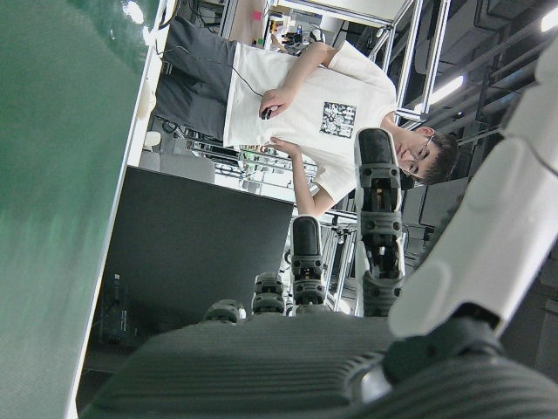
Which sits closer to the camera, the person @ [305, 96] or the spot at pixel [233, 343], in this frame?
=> The closer one is the spot at pixel [233, 343].
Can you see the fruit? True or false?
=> false
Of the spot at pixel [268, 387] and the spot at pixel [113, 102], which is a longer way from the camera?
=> The spot at pixel [113, 102] is deeper.
